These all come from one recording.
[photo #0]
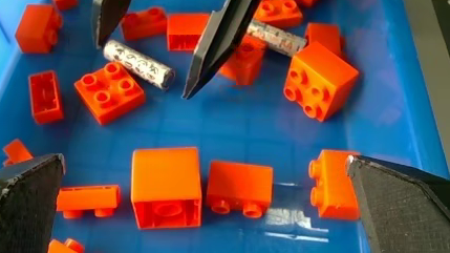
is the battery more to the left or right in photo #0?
left
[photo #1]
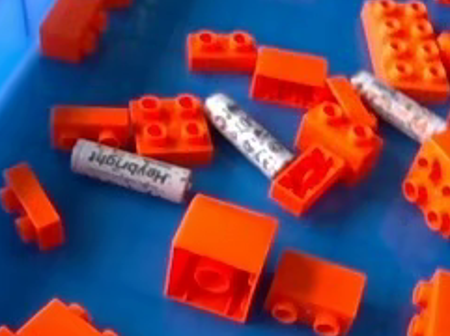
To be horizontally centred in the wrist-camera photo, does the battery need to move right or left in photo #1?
right
